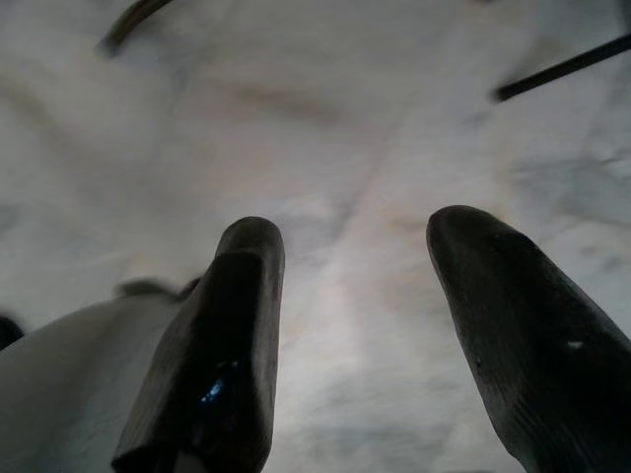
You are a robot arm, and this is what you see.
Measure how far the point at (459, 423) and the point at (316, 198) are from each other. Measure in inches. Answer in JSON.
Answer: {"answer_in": 17.2}
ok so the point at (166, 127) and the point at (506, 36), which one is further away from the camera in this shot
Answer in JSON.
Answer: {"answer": "point at (506, 36)"}
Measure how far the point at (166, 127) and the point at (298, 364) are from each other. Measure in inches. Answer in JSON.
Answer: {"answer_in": 16.8}
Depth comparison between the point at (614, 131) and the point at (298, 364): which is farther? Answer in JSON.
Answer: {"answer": "point at (614, 131)"}
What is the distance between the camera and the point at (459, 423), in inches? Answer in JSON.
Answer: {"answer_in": 25.5}
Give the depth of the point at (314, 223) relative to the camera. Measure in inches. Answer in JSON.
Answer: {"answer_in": 24.8}
